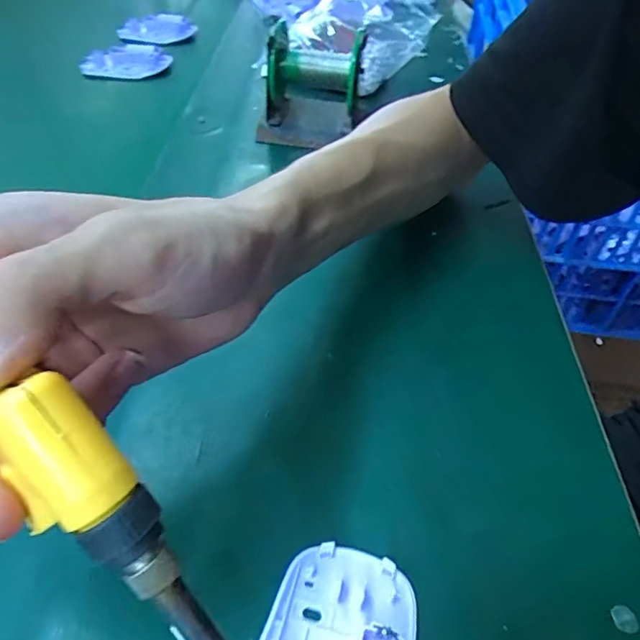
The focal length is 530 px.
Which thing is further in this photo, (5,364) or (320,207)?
(320,207)

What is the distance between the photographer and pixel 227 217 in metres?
0.175

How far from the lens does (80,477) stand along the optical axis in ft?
0.401

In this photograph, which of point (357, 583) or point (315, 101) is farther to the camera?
point (315, 101)

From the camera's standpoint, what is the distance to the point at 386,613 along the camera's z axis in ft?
0.698

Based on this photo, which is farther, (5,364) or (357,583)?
(357,583)

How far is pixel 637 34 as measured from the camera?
25.4 cm

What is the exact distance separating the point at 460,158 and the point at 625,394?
789 millimetres

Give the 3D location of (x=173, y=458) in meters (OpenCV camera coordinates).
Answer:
(-0.073, 0.069, 0.262)

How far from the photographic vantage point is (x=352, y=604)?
0.704ft

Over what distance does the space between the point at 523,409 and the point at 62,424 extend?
25.2 cm

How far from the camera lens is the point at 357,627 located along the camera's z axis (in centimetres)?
20.8

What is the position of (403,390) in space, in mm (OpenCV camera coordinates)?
(49, 41, 307)

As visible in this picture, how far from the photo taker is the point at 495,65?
1.022 feet

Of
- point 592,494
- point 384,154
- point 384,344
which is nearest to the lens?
point 592,494

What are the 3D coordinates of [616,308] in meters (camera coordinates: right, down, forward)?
(0.410, -0.015, 0.729)

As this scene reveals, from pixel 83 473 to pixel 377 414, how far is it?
195mm

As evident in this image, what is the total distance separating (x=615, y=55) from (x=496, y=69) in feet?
0.213

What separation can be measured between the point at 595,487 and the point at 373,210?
0.589 feet

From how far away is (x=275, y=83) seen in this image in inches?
18.00

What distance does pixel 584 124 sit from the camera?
29.7 centimetres

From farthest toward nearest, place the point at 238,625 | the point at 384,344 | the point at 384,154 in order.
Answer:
the point at 384,344, the point at 384,154, the point at 238,625

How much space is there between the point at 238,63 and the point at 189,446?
1.579 feet
